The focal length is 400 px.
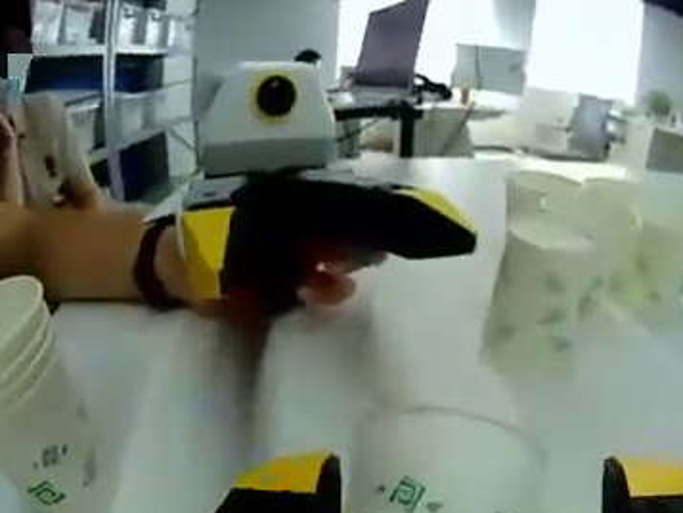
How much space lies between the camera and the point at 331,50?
4196 millimetres

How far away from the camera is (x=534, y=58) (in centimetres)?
405.3

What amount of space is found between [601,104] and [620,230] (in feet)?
11.359

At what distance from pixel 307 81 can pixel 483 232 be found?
28.1cm

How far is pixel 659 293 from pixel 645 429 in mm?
124

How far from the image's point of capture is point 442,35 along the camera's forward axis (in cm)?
401.8

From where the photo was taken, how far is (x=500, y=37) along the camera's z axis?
400.1 centimetres

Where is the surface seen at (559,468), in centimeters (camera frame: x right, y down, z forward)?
(9.9, 10.4, 15.5)

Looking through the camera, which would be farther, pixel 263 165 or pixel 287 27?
pixel 287 27

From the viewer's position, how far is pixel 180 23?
107.26 inches

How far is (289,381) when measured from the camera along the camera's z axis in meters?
0.240

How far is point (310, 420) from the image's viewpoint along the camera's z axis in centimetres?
21.0

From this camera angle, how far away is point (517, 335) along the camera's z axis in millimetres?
213

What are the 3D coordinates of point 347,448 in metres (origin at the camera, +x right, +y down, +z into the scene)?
(-0.002, 0.095, 0.189)

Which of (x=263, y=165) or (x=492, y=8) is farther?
(x=492, y=8)

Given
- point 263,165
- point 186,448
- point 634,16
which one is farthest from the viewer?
point 634,16

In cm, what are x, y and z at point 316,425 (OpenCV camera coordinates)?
(-1.7, 8.9, 20.5)

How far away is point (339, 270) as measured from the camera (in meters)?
0.266

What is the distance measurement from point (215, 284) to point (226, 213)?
0.042 metres

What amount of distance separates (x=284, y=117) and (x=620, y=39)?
5.718 metres

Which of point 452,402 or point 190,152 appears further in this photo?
point 190,152

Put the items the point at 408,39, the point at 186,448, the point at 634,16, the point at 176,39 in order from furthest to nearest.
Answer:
the point at 634,16 → the point at 176,39 → the point at 408,39 → the point at 186,448

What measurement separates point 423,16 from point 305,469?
844 millimetres
